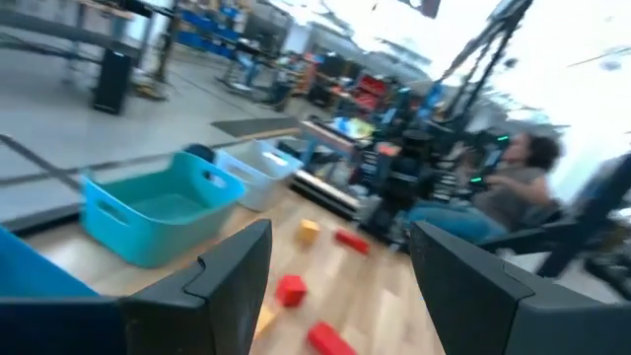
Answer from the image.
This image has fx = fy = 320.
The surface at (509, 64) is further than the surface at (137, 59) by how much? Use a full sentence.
From the viewpoint, the surface at (509, 64) is farther than the surface at (137, 59) by approximately 1.0 meters.
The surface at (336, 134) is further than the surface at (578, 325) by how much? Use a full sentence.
From the viewpoint, the surface at (336, 134) is farther than the surface at (578, 325) by approximately 1.8 meters.
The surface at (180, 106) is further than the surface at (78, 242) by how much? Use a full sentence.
From the viewpoint, the surface at (180, 106) is farther than the surface at (78, 242) by approximately 3.5 meters.
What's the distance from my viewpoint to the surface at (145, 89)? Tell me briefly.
The surface at (145, 89) sits 3.7 meters from the camera.
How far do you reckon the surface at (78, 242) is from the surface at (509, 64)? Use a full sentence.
The distance of the surface at (78, 242) from the surface at (509, 64) is about 4.6 meters.
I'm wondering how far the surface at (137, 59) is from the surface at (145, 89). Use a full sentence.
The straight-line distance between the surface at (145, 89) and the surface at (137, 59) is 1.0 meters.
